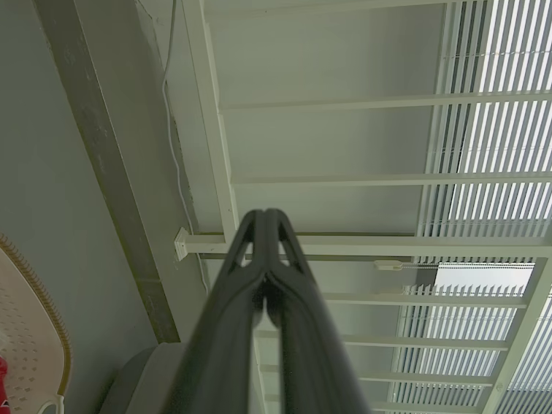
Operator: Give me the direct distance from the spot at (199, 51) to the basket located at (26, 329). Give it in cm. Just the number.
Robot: 58
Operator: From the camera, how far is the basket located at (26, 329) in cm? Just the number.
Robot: 45
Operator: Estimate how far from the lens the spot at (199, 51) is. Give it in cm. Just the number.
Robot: 71
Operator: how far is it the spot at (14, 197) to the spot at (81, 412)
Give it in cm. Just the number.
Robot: 45
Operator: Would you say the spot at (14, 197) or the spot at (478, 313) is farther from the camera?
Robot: spot at (478, 313)
